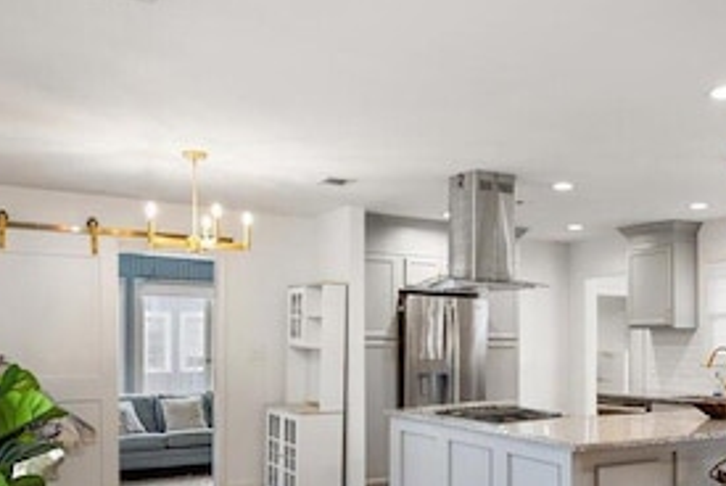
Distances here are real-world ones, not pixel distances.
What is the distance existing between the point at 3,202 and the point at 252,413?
2469 mm

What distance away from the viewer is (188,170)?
554 centimetres

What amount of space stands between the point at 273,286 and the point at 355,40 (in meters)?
4.31

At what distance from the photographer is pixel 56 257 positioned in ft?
21.6

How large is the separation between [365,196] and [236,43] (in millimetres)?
3104

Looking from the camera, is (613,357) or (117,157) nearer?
(117,157)

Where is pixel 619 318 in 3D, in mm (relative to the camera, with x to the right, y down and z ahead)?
(3403, 988, 9969)

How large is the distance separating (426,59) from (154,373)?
745 centimetres

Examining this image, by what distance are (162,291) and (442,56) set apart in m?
7.36

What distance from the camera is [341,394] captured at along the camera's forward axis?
6.52 meters

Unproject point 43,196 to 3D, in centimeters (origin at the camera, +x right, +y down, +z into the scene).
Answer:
(-233, -30, 655)

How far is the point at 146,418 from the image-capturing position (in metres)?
8.52

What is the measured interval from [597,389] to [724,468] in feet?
17.3

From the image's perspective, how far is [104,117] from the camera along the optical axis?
436 cm

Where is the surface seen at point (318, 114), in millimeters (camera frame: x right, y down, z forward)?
(-189, -617, 4131)

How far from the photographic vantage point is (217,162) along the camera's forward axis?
5273 millimetres

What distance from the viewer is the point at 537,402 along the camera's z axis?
26.9ft

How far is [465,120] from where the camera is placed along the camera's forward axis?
408 cm

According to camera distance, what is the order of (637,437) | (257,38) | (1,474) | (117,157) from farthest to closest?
(117,157) → (637,437) → (257,38) → (1,474)

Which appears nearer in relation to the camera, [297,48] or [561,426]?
[297,48]

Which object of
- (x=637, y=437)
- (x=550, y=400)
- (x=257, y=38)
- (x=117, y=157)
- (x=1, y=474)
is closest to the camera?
(x=1, y=474)

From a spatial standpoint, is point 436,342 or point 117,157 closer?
point 117,157

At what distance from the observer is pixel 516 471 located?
4134mm
